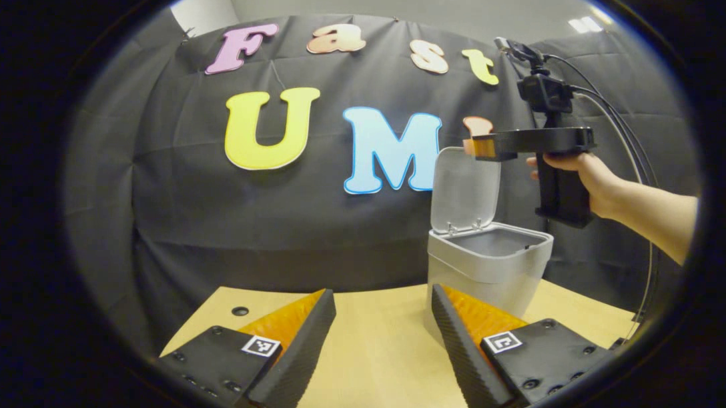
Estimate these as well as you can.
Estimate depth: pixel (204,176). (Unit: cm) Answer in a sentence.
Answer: Pixel (204,176) is at a depth of 60.1 cm.
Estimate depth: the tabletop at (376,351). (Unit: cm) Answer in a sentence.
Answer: The tabletop at (376,351) is at a depth of 38.7 cm.
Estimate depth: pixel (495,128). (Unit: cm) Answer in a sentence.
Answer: Pixel (495,128) is at a depth of 86.0 cm.
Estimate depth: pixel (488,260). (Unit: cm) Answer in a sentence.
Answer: Pixel (488,260) is at a depth of 26.4 cm.
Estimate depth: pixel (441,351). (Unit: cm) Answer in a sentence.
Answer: Pixel (441,351) is at a depth of 36.0 cm.
